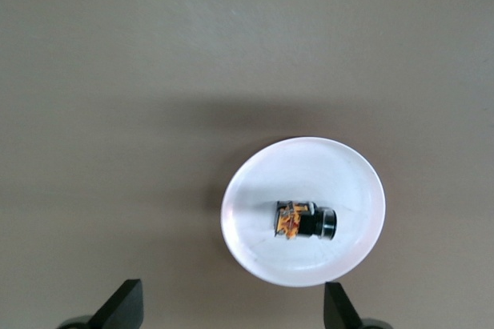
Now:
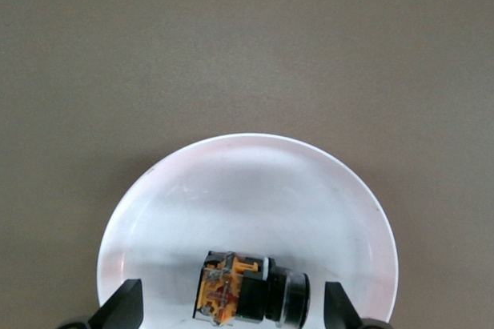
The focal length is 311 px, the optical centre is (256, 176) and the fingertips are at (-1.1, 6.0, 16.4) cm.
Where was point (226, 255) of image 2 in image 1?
[288, 203]
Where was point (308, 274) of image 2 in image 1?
[335, 210]
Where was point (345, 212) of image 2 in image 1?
[355, 174]
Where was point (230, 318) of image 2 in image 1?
[294, 236]
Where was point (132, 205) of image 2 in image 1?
[238, 177]
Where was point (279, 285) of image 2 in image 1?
[320, 217]
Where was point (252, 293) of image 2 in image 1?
[306, 222]
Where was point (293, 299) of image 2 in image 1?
[328, 224]
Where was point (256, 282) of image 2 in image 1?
[308, 216]
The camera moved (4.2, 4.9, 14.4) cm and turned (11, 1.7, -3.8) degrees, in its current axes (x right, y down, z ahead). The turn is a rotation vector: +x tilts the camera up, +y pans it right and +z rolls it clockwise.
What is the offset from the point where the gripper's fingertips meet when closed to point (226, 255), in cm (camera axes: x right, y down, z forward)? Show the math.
Same point in image 1: (288, 203)
Lens distortion: small
Corrected for the turn = (288, 203) rotated by (-11, -1.7, 3.8) degrees = (276, 267)
Disparity in x = 276 − 226 = 50 px
Pixels from centre = 276 − 256 = 20 px
Depth = (focal length × move right − pixels from centre × move ahead) / disparity = (311 × 4.2 − 20 × 14.4) / 50 = (1306.2 − 288) / 50 = 1018.2 / 50 = 20.4 cm
Right of the camera = (x − centre x) × depth / focal length = (226 − 256) × 20.4 / 311 = -2.0 cm
Down from the camera = (y − centre y) × depth / focal length = (255 − 176) × 20.4 / 311 = 5.2 cm
Offset = (right, down, depth) − fingertips = (-2.0, 5.2, 20.4) − (-1.1, 6.0, 16.4) = (-0.9, -0.8, 4.0) cm
Between the fingers? no
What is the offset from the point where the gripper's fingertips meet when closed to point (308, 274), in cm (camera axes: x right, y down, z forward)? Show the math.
Same point in image 1: (335, 210)
Lens distortion: small, but the point shifts too little to triangulate reliably
Estimated depth ≈ 21.1 cm
Right of the camera = (x − centre x) × depth / focal length = (308 − 256) × 21.1 / 311 = 3.5 cm
Down from the camera = (y − centre y) × depth / focal length = (274 − 176) × 21.1 / 311 = 6.6 cm
Offset = (right, down, depth) − fingertips = (3.5, 6.6, 21.1) − (-1.1, 6.0, 16.4) = (4.6, 0.6, 4.7) cm
Between the fingers? no
